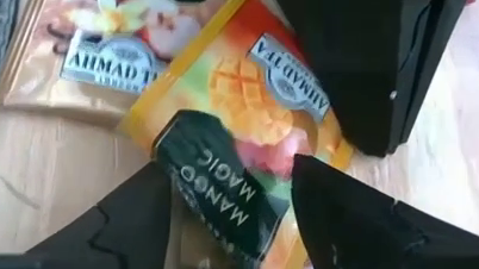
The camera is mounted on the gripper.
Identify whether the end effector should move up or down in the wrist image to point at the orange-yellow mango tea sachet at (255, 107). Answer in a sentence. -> To line up on the orange-yellow mango tea sachet at (255, 107), the camera view shows the gripper should go up.
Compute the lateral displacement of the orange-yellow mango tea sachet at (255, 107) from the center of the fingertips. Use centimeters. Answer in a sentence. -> The left-right offset of the orange-yellow mango tea sachet at (255, 107) with respect to the end effector is 0.8 centimetres right.
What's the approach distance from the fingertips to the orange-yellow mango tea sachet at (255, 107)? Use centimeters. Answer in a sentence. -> In the gripper's forward direction, the gap from the tips to the orange-yellow mango tea sachet at (255, 107) measures 0.8 centimetres.
